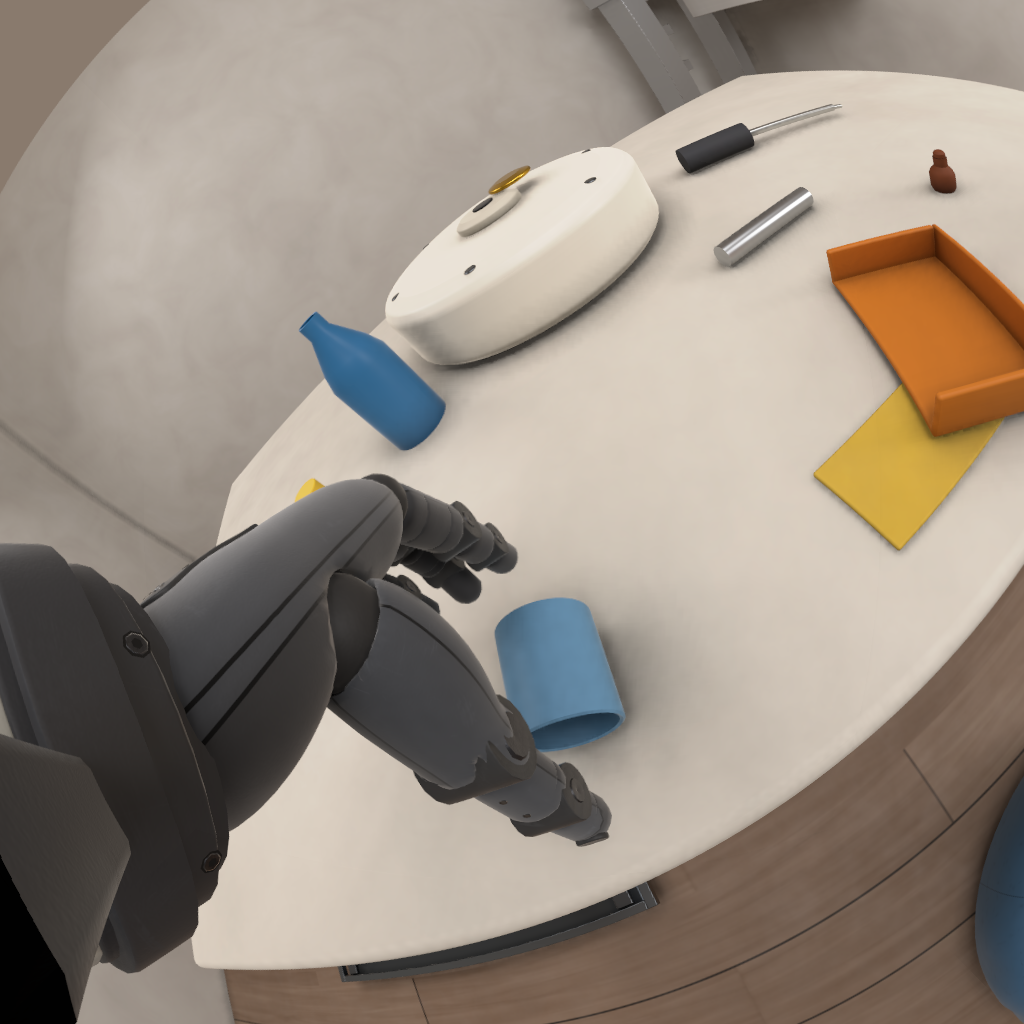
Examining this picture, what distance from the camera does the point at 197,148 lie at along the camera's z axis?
51.94 inches

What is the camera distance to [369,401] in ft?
1.319

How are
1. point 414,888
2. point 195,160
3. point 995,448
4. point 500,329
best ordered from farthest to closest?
point 195,160, point 500,329, point 414,888, point 995,448

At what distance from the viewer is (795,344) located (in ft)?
0.799

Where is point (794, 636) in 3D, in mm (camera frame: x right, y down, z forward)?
(120, 53, 169)

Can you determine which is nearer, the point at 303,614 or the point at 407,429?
the point at 303,614

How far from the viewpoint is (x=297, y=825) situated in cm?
27.1

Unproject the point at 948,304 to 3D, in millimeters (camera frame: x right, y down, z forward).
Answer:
(264, -126, 175)

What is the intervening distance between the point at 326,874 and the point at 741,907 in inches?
29.55

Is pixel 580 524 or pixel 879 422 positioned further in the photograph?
pixel 580 524

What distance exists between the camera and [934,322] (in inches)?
7.01

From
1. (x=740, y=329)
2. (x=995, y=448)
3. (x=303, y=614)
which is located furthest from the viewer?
(x=740, y=329)

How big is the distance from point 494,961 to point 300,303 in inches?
101.64

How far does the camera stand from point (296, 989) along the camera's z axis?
821 mm

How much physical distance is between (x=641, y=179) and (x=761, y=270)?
0.599 ft

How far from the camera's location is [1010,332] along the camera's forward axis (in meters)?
0.141

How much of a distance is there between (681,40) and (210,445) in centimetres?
354.0

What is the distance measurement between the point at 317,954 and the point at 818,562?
1.262ft

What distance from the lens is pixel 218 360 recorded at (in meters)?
1.980

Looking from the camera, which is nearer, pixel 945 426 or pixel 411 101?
pixel 945 426

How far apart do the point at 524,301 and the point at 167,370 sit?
2404 mm

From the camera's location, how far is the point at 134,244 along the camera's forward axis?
1.454 metres

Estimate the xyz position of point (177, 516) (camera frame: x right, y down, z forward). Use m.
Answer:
(-2.054, 0.028, 2.374)
